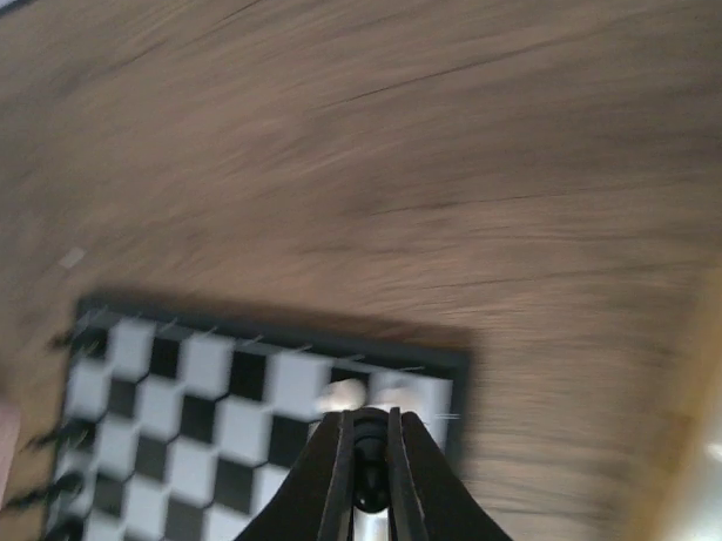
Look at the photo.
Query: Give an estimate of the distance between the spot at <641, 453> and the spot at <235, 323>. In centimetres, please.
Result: about 21.8 centimeters
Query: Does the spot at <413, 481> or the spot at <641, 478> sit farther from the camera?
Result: the spot at <641, 478>
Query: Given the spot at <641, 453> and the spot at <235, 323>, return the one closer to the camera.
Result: the spot at <641, 453>
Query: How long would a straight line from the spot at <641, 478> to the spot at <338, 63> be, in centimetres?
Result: about 27.0 centimeters
